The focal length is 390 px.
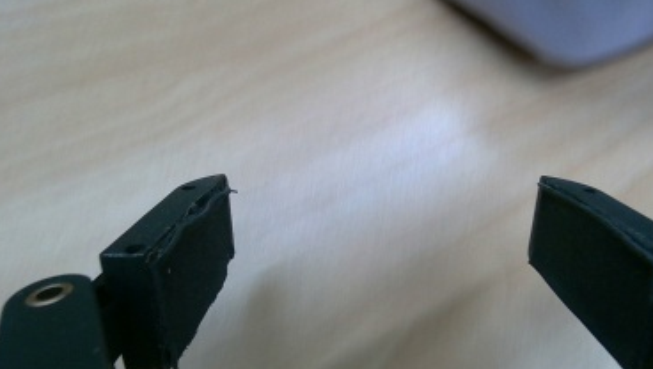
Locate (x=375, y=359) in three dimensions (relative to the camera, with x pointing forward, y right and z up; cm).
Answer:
(10.7, 1.4, -4.8)

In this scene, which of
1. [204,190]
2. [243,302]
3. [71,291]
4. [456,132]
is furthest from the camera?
[456,132]

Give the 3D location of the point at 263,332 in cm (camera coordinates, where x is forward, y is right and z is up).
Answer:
(11.1, -1.8, -4.2)

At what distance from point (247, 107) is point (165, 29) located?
5.9 centimetres

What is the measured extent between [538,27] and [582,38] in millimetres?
16

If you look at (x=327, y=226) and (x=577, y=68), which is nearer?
(x=327, y=226)

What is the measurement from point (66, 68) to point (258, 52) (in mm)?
77

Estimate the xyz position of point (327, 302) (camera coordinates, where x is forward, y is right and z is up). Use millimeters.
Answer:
(114, 0, -35)

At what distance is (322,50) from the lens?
0.529ft

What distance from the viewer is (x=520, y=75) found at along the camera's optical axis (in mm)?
155

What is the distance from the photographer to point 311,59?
15.9 centimetres

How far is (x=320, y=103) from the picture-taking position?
0.486 feet

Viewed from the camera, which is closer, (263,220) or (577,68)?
(263,220)

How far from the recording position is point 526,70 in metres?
0.156

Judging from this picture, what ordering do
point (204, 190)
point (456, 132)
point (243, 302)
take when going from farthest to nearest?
point (456, 132) > point (243, 302) > point (204, 190)

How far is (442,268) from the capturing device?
11.8 centimetres

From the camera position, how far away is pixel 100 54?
0.161m

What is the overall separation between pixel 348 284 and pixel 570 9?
12.1cm

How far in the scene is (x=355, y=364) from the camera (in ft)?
0.349

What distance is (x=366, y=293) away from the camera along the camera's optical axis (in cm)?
11.5

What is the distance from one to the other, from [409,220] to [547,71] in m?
0.093

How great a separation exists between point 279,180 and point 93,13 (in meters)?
0.122

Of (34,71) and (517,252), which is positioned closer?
(517,252)
